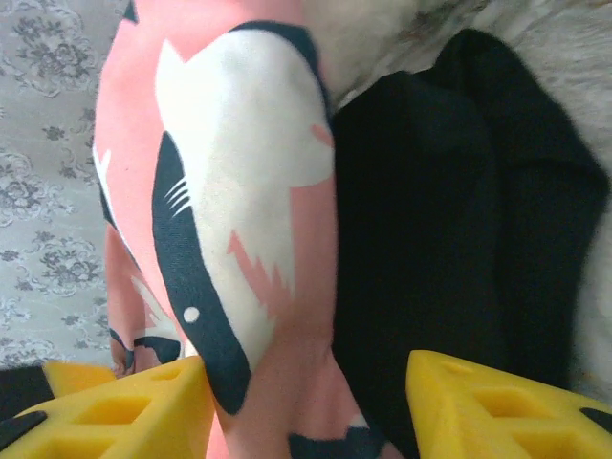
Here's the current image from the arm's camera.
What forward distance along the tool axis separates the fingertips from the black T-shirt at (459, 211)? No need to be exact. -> About 0.04 metres, forward only.
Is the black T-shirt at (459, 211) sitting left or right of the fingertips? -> The black T-shirt at (459, 211)? right.
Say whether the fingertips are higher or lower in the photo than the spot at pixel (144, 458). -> In the photo, the fingertips appear higher than the spot at pixel (144, 458).
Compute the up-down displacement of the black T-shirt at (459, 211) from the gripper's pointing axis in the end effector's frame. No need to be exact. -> It's 0.03 metres up.
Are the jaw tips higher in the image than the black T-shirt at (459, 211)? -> No.
